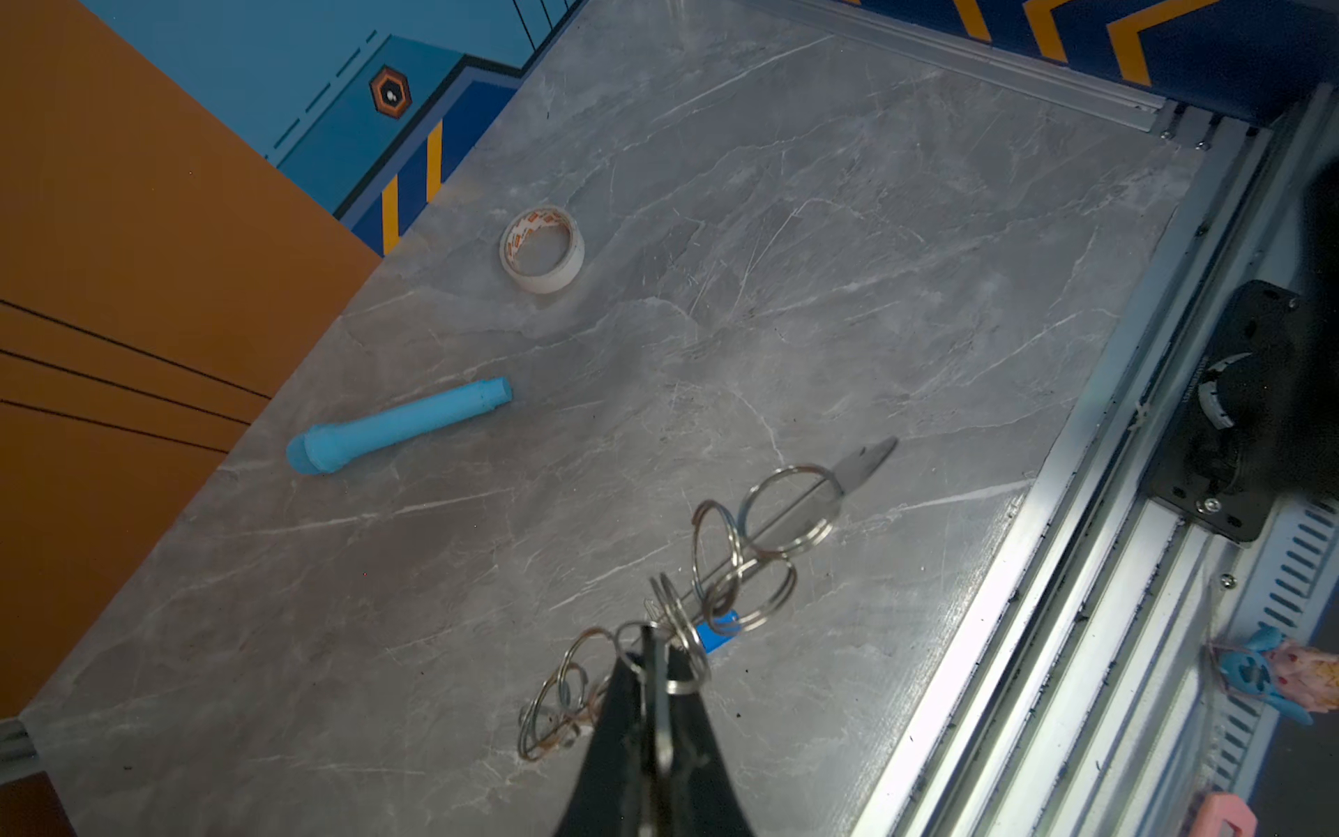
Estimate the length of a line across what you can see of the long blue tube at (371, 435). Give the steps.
True size ≈ 23.5 cm
Edge pixels: (287, 459), (512, 397)
Apparent size = √((512 − 287)² + (459 − 397)²) = 233 px
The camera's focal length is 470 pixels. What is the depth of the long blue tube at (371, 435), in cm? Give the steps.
Distance from the camera = focal length × true size ÷ apparent size = 470 × 23.5 ÷ 233 = 47.4 cm
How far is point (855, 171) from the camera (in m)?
0.49
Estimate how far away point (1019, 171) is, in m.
0.46
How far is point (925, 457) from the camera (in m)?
0.41
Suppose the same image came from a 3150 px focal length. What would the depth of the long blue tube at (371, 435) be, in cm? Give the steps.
Distance from the camera = focal length × true size ÷ apparent size = 3150 × 23.5 ÷ 233 = 317.7 cm
